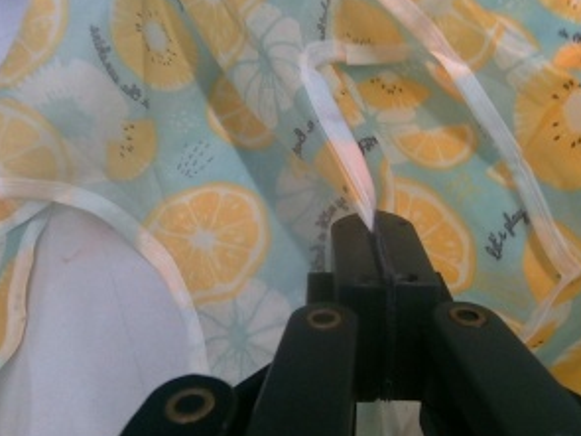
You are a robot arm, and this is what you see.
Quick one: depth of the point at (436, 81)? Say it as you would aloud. Seventeen centimetres.
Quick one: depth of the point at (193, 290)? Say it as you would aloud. Sixteen centimetres.
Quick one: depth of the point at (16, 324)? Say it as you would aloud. Seventeen centimetres.
